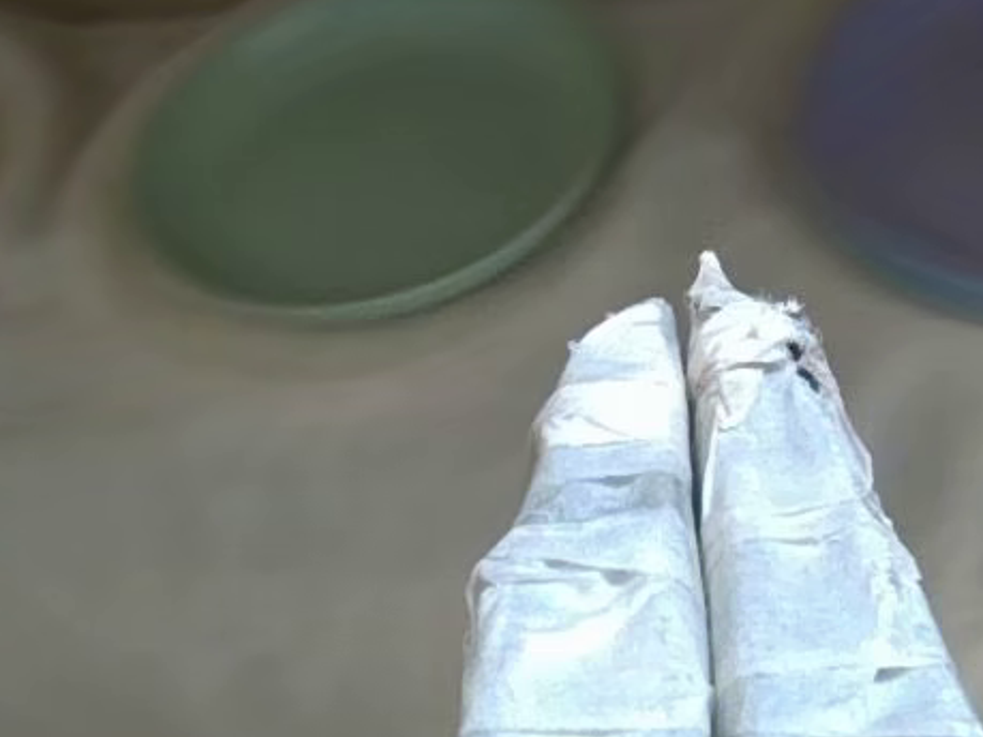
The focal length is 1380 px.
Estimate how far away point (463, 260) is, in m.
0.496
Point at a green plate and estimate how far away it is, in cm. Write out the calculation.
Pixel: (380, 144)
Opposite edges: (143, 225), (619, 67)
Span in pixels = √((619 − 143)² + (225 − 67)²) = 502 px
Physical span ≈ 19.3 cm
Depth = focal length × physical span ÷ span in pixels = 1380 × 19.3 ÷ 502 = 53.1 cm
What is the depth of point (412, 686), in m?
0.525
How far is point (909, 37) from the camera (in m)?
0.508
